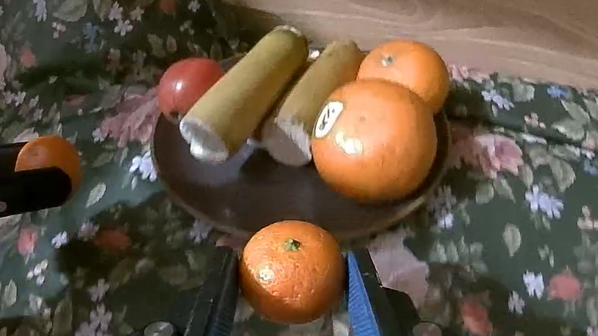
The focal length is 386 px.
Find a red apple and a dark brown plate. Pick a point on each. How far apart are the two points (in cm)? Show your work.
Red apple: pixel (188, 84), depth: about 22.6 cm
Dark brown plate: pixel (238, 202), depth: about 21.1 cm
Offset in the image plane: about 7.7 cm
Depth offset = 22.6 - 21.1 = 1.5 cm
Straight-line distance = sqrt(offset in the image plane^2 + depth offset^2) = sqrt(7.7^2 + 1.5^2) = 7.8 cm
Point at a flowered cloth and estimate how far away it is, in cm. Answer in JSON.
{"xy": [581, 253], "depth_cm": 17.6}
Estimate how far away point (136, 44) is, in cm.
30.6
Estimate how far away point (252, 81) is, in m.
0.217
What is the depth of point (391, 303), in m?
0.091
